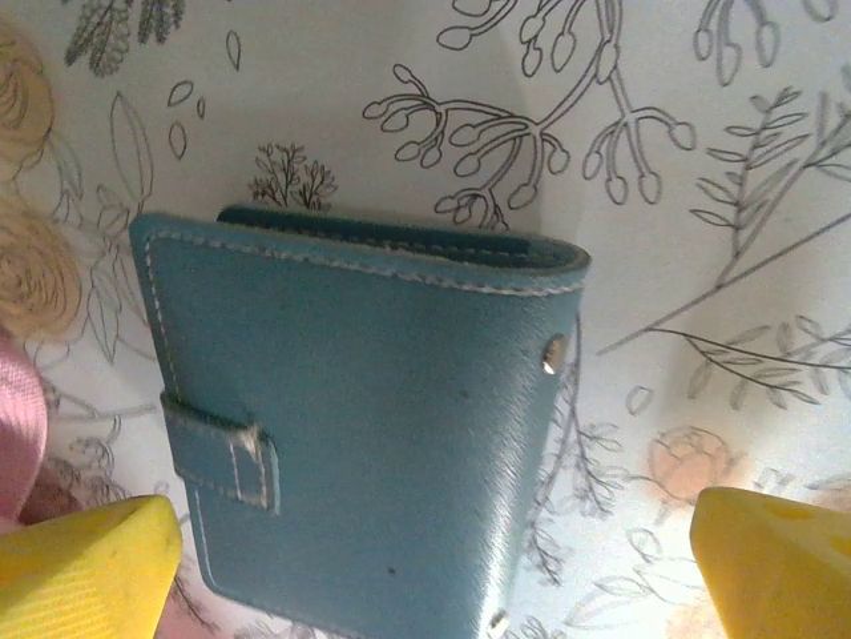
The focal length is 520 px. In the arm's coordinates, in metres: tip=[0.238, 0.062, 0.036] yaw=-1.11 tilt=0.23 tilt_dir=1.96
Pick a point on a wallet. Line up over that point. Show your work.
Wallet: pixel (359, 426)
Spot straight below the gripper: (443, 491)
Gap right in the image ≈ -0.016 m
Gap up in the image ≈ 0.013 m
Image right, in the arm's axes = (cos(yaw), sin(yaw)) = (cos(-1.11), sin(-1.11)) = (0.445, -0.896)
Image up, in the arm's axes = (-sin(yaw), cos(yaw)) = (0.896, 0.445)
Move = gap right × image right + gap up × image up = -0.016 × (0.445, -0.896) + 0.013 × (0.896, 0.445) = (0.005, 0.020) m
Goal = tip + move = (0.238, 0.062) + (0.005, 0.020) = (0.243, 0.082) m
Distance to move = √(0.005² + 0.020²) = 0.021 m
Lined up to begin with (within 0.02 m)? 0.021 ≥ 0.02, so no
